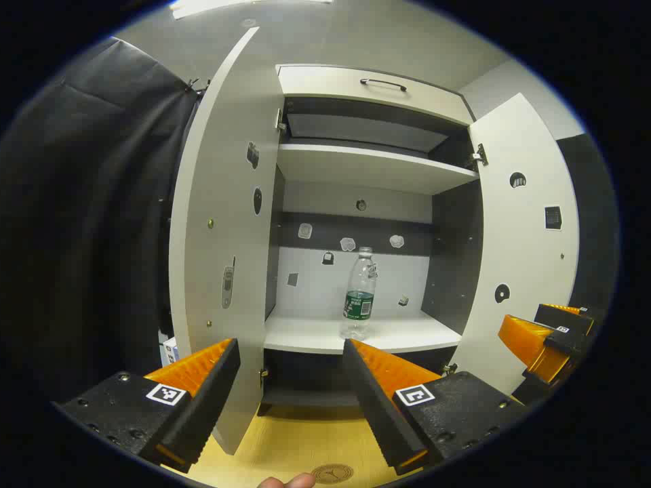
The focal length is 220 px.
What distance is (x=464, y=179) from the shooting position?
0.472m

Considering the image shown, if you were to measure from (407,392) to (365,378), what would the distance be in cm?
3.3

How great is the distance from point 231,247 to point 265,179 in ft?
0.552

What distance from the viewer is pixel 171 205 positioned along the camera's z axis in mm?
640

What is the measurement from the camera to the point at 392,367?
104mm

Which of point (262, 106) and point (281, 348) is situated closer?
point (262, 106)

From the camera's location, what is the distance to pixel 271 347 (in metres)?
0.376

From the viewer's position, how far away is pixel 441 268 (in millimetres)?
601

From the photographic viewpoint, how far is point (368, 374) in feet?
0.320

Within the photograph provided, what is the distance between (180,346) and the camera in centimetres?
11.7

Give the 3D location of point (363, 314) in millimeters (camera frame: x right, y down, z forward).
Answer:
(85, 171, 439)

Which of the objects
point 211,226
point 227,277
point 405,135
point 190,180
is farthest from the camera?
point 405,135

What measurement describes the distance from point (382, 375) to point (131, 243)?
0.769 meters

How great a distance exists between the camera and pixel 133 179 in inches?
18.10

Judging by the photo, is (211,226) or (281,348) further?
(281,348)

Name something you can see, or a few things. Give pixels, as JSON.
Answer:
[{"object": "clear plastic bottle", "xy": [360, 293]}, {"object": "round brown coaster", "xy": [332, 472]}, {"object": "dark handle", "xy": [383, 83]}, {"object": "wooden tabletop", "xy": [300, 440]}]

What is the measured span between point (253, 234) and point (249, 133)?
152 mm

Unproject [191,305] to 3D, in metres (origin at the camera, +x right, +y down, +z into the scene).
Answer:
(-0.094, 0.051, 0.128)
